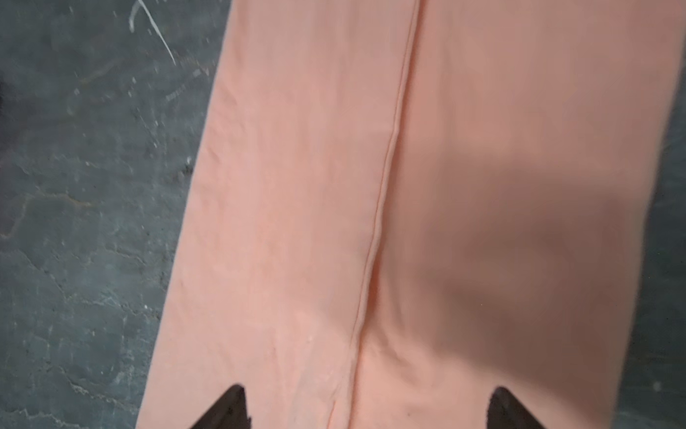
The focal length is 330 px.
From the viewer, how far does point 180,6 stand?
0.800 ft

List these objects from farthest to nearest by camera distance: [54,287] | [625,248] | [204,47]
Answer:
[54,287] > [204,47] > [625,248]

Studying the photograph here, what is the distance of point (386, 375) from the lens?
163 millimetres

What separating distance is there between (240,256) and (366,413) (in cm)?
10.8

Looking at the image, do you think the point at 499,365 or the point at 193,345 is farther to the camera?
the point at 193,345

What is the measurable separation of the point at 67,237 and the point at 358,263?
23.8 cm

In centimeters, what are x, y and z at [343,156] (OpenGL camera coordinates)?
(0.1, 3.0, -18.2)

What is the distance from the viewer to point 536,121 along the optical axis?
0.145 meters

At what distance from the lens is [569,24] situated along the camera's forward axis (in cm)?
14.3

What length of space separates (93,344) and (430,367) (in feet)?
0.778

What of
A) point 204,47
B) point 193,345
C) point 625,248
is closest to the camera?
point 625,248

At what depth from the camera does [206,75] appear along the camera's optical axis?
229 millimetres

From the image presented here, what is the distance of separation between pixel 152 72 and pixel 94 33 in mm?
76

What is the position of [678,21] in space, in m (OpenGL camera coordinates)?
(0.143, 0.077, -0.128)

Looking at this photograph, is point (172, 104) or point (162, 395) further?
point (172, 104)

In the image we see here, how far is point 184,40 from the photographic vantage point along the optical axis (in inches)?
9.43

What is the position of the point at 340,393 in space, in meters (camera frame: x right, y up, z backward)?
(-0.001, -0.086, -0.171)

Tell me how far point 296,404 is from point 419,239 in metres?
0.107

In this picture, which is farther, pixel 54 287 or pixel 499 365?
pixel 54 287

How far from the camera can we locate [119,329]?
0.790ft

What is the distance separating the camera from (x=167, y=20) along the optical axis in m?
0.247

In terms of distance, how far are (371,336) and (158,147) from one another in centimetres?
18.9

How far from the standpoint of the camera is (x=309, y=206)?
0.187m
